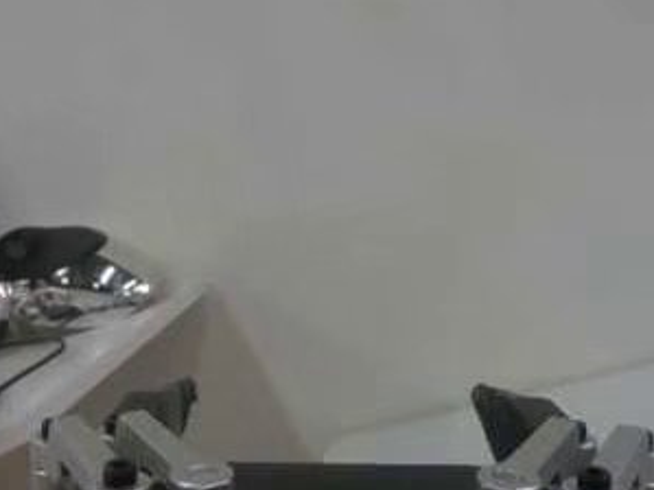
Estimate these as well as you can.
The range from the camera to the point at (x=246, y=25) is 70.4 centimetres.
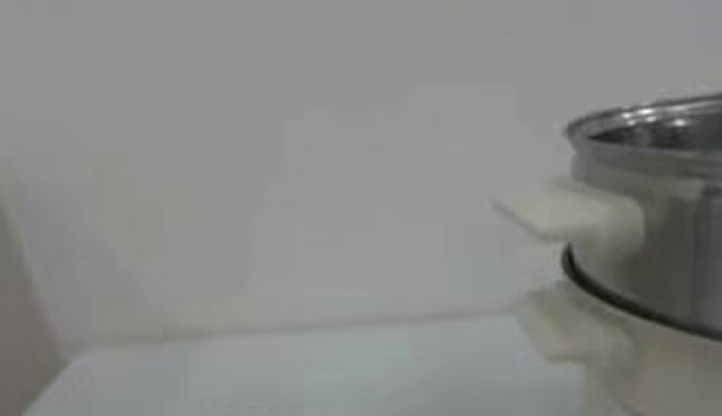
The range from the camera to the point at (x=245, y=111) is 71.0 centimetres.
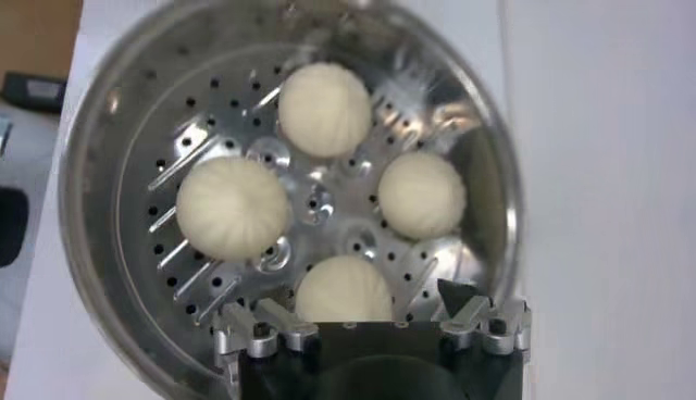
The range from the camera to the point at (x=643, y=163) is 62.9 centimetres.
